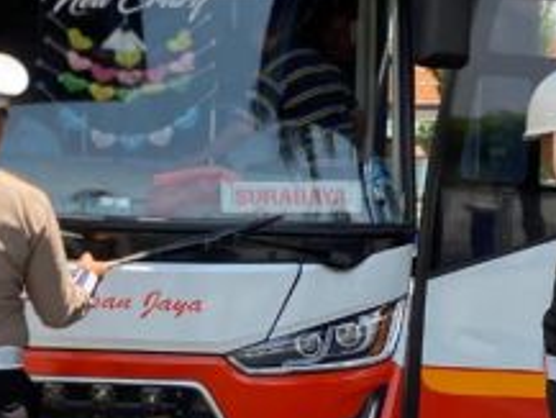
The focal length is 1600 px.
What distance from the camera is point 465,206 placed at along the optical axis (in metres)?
5.63

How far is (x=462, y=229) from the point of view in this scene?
563cm

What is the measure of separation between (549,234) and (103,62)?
166 cm

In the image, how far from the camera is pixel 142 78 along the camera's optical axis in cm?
554

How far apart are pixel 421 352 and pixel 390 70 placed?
98 centimetres

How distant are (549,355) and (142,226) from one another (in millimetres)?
1626

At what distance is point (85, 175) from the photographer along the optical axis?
17.9 feet

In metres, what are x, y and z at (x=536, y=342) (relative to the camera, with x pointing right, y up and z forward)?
(0.87, -0.45, 5.51)

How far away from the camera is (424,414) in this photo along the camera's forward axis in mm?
5453

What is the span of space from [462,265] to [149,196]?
1088 mm

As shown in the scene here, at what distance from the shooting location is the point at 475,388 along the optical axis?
18.0ft

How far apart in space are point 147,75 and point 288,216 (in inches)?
27.8

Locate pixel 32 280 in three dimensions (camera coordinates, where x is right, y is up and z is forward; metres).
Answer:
(-0.59, -0.17, 3.81)

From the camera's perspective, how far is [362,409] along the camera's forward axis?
5352 mm

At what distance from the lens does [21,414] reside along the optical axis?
3.82 m

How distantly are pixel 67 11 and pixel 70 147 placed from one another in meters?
0.48

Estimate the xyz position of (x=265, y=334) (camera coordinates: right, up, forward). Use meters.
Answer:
(-0.04, -0.41, 5.21)

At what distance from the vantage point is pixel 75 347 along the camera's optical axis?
5.19m
